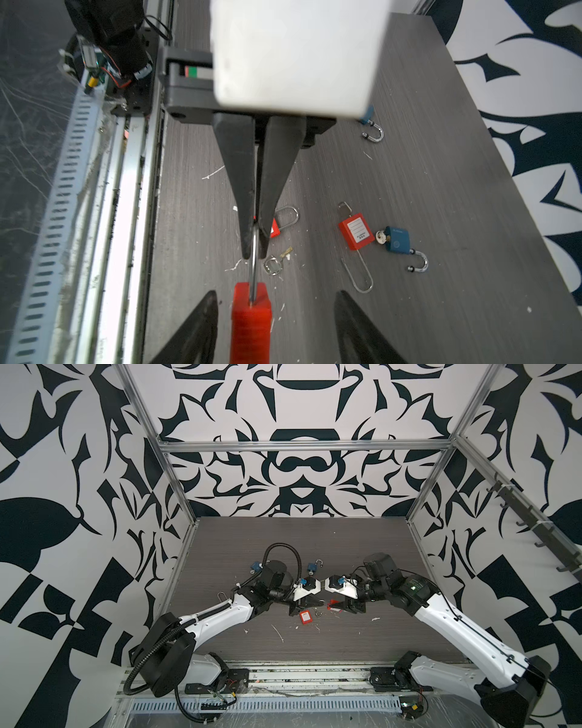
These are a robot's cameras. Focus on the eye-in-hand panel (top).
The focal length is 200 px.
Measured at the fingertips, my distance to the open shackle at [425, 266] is 36 centimeters.
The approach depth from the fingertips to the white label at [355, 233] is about 19 centimeters.
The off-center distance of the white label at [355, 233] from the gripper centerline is 13 centimeters to the right.
